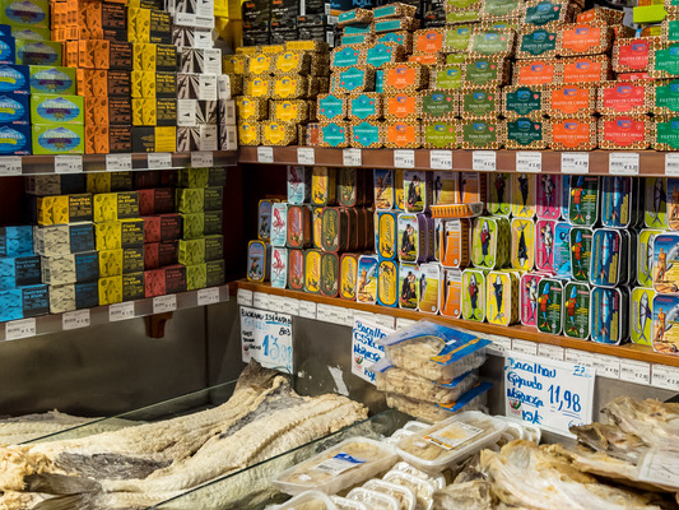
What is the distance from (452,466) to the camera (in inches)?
103

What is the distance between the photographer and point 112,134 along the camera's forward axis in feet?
13.0

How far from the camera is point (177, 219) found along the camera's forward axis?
4363 mm

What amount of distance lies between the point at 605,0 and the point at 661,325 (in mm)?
1387

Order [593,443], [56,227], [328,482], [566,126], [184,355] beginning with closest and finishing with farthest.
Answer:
[593,443] → [328,482] → [566,126] → [56,227] → [184,355]

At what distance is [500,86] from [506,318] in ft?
3.14

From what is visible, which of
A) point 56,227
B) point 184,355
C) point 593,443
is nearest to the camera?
point 593,443

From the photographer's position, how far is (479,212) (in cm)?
360

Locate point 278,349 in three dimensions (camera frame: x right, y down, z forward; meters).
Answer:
(-0.33, 0.51, 4.58)

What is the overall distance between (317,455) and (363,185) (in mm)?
1738

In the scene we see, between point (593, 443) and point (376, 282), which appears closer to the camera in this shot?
point (593, 443)

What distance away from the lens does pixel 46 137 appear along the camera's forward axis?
147 inches

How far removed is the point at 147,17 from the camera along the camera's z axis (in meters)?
4.08

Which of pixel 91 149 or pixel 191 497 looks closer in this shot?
pixel 191 497

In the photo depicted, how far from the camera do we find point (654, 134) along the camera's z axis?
294 cm

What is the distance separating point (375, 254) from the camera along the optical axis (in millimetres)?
4084

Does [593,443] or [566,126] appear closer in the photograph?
[593,443]

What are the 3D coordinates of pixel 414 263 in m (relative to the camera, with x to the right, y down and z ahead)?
(0.34, 0.04, 3.85)

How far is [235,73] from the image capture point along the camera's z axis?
4.55 metres

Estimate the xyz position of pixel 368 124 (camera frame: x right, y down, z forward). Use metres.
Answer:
(0.13, -0.60, 3.87)

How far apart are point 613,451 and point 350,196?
2.34m

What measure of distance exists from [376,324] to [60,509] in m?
1.86

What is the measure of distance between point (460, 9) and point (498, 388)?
5.32 ft
